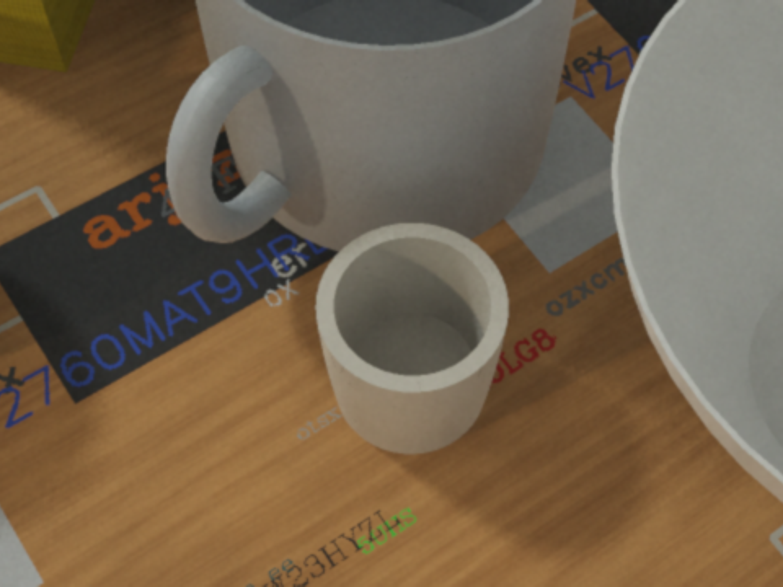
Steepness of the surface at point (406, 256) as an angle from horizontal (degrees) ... 88
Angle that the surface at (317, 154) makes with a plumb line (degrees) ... 1
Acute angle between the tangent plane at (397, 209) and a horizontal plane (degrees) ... 88
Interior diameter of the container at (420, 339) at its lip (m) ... 0.04
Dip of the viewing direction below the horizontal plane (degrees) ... 61
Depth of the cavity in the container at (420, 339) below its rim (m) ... 0.03
